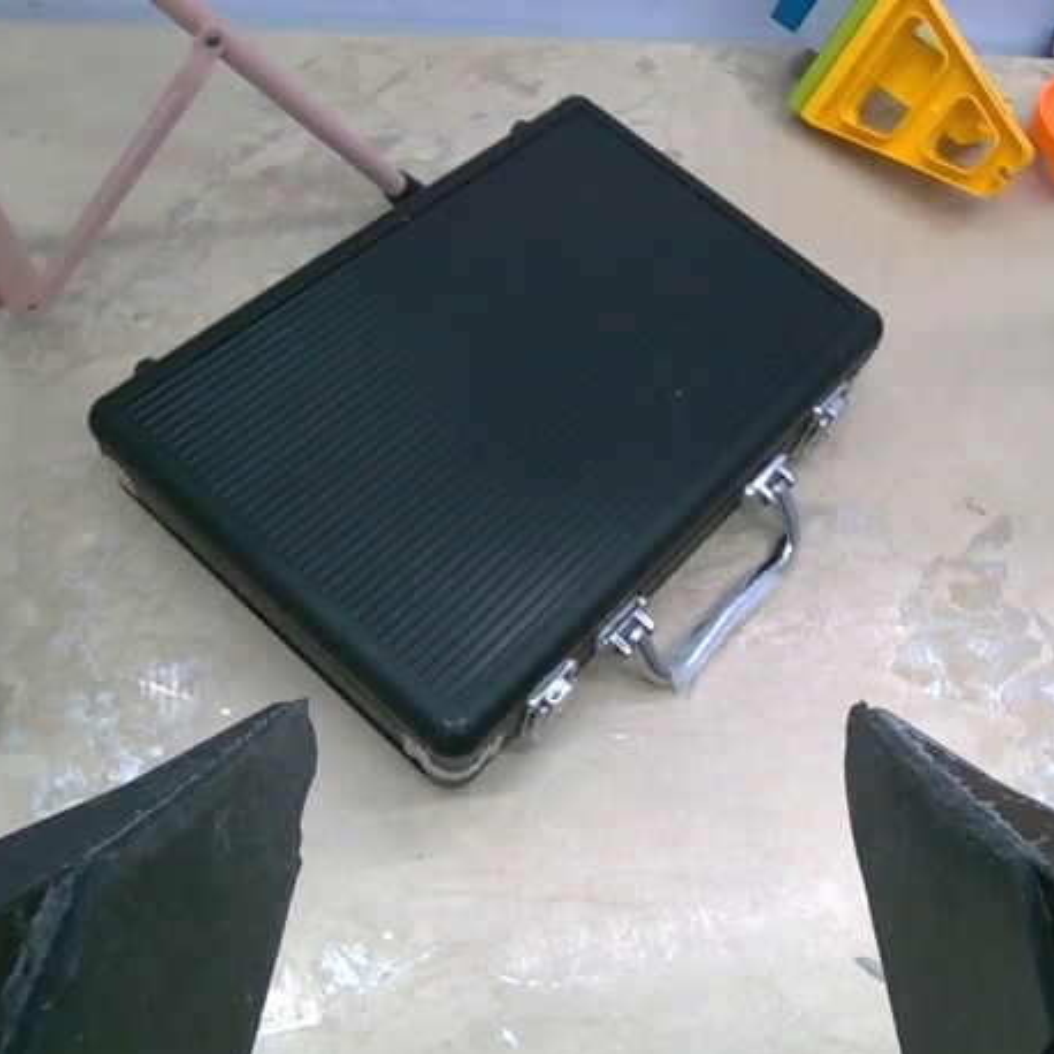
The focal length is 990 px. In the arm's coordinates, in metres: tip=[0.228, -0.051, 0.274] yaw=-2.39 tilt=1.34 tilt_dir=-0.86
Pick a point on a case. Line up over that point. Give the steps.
Case: at (463, 431)
Where the gripper would land: (493, 946)
Gap right in the image ≈ -0.028 m
Gap up in the image ≈ 0.190 m
Image right, in the arm's axes = (cos(yaw), sin(yaw)) = (cos(-2.39), sin(-2.39)) = (-0.731, -0.683)
Image up, in the arm's axes = (-sin(yaw), cos(yaw)) = (0.683, -0.731)
Move = gap right * image right + gap up * image up = -0.028 * (-0.731, -0.683) + 0.190 * (0.683, -0.731) = (0.150, -0.120) m
Goal = tip + move = (0.228, -0.051) + (0.150, -0.120) = (0.378, -0.171) m
Distance to move = sqrt(0.150^2 + (-0.120)^2) = 0.192 m
Lined up before the move (within 0.02 m)? 0.192 >= 0.02, so no
